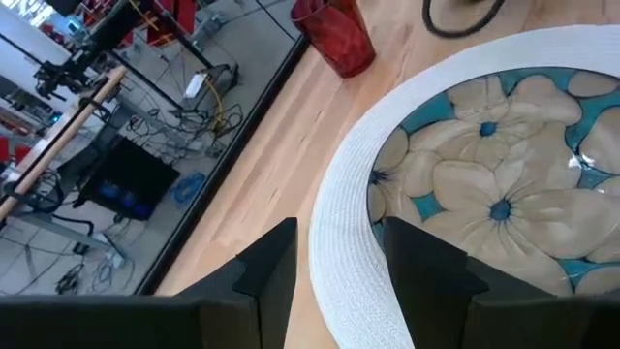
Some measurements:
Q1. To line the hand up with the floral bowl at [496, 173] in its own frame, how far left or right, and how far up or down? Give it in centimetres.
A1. right by 14.3 / down by 2.9

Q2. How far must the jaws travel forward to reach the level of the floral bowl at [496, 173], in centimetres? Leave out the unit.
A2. 15.0

